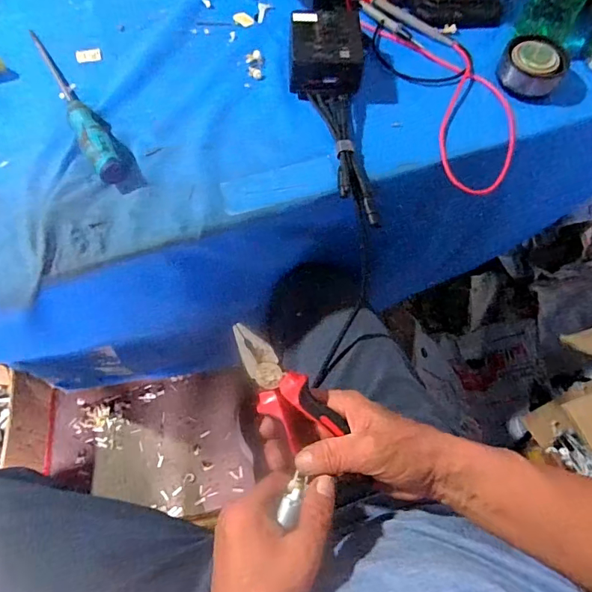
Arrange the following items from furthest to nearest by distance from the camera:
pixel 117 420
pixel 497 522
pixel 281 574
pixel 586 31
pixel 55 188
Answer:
pixel 117 420, pixel 586 31, pixel 55 188, pixel 497 522, pixel 281 574

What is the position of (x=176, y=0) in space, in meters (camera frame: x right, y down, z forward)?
(-0.145, -0.358, 0.557)

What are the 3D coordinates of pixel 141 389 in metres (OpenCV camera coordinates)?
(-0.338, 0.204, 0.994)

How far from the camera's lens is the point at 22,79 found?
1.615ft

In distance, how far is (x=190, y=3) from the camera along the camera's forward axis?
1.816 ft

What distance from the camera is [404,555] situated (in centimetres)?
33.0

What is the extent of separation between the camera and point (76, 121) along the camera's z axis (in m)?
0.445

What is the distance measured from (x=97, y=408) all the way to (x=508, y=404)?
87.2cm

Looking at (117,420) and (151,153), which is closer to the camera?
(151,153)

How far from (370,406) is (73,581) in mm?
300

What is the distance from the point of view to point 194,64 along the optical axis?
51.2cm

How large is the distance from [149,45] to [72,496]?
0.494m

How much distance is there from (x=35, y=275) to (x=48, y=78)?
240 millimetres

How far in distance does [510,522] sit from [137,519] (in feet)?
1.134

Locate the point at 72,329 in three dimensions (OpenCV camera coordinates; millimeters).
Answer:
(-240, 36, 489)

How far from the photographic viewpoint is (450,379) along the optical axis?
945 millimetres

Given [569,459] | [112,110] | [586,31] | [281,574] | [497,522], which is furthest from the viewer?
[569,459]

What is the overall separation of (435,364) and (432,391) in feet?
0.200

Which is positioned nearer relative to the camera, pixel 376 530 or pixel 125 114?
pixel 376 530

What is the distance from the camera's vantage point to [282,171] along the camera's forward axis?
1.500ft

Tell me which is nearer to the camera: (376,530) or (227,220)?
(376,530)

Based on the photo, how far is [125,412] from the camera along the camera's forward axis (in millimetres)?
972

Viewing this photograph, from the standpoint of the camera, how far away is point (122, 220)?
42.6 cm
